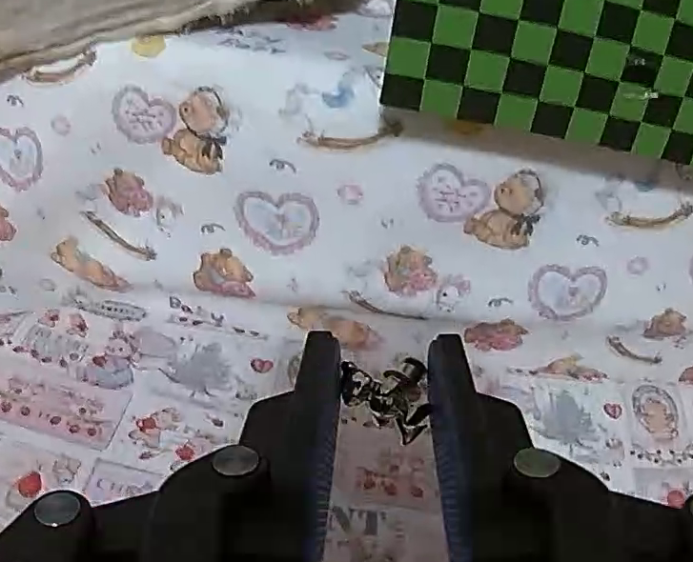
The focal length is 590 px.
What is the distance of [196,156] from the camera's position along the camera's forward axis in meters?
0.237

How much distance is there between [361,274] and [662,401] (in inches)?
6.99

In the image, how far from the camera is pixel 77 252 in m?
0.279

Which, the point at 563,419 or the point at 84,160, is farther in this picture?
the point at 563,419

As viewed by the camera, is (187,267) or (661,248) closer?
(661,248)

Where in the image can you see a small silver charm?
(385,394)

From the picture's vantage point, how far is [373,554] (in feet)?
0.671

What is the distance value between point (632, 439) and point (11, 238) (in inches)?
13.11

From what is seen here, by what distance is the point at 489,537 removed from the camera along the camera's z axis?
0.073 m

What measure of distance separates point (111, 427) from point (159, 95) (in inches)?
5.67

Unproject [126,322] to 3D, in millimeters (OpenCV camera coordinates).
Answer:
(-115, 24, 293)

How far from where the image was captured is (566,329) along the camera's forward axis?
0.271 meters

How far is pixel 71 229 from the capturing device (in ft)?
0.884

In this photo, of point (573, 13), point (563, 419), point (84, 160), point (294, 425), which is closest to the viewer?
point (294, 425)

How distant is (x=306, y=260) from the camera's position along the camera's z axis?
260mm

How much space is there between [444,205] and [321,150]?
5.5 cm

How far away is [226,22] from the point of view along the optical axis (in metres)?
0.233

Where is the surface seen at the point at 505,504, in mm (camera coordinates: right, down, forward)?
(22, 33, 78)
